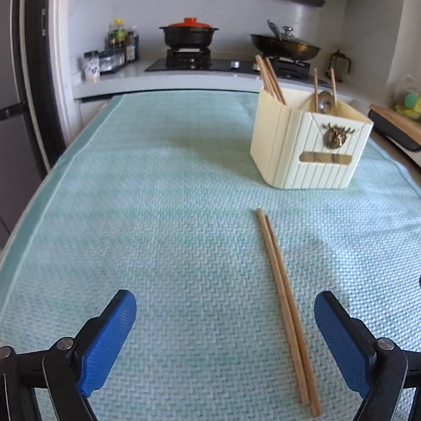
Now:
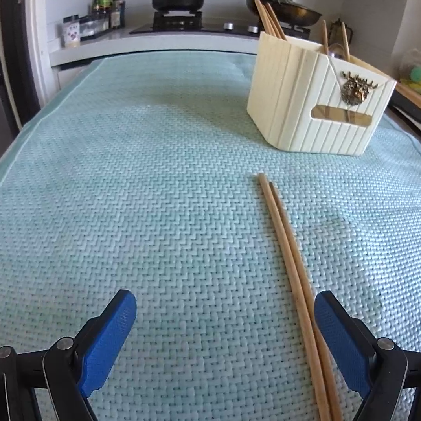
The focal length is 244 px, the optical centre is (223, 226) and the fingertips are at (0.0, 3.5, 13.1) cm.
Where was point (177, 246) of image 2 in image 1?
[197, 261]
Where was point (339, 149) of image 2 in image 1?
[325, 184]
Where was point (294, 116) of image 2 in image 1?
[285, 163]
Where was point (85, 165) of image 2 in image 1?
[122, 198]
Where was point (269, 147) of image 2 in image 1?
[267, 186]
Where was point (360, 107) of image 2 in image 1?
[340, 150]
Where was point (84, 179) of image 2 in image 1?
[123, 210]
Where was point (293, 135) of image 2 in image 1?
[285, 177]
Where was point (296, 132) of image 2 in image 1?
[287, 174]
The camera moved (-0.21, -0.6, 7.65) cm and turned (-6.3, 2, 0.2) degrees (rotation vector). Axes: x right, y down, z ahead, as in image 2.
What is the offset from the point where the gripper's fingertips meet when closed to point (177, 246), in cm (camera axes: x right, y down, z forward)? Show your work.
Same point in image 1: (197, 261)
Lens distortion: small
Corrected for the turn = (197, 261) rotated by (6.3, -2, -0.2) degrees = (189, 234)
Disparity in x = 189 - 177 = 12 px
Pixels from centre = 189 - 223 = -34 px
Depth = (focal length × move right - pixels from centre × move ahead) / disparity = (244 × (-0.21) - (-34) × 7.65) / 12 = (-51.24 - (-260.1)) / 12 = 208.86 / 12 = 17.4 cm
Right of the camera = (x - centre x) × depth / focal length = (177 - 223) × 17.4 / 244 = -3.3 cm
Down from the camera = (y - centre y) × depth / focal length = (246 - 226) × 17.4 / 244 = 1.4 cm
Offset = (right, down, depth) - fingertips = (-3.3, 1.4, 17.4) - (0.0, 3.5, 13.1) = (-3.3, -2.1, 4.3) cm
Between the fingers? no
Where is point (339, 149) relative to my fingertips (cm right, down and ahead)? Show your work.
Same point in image 1: (325, 184)
Lens distortion: too large to triangulate
Depth ≈ 27.9 cm
Right of the camera ≈ 15.0 cm
Down from the camera ≈ -10.1 cm
Offset = (right, down, depth) - fingertips = (15.0, -10.1, 27.9) - (0.0, 3.5, 13.1) = (15.0, -13.6, 14.8) cm
Between the fingers? no
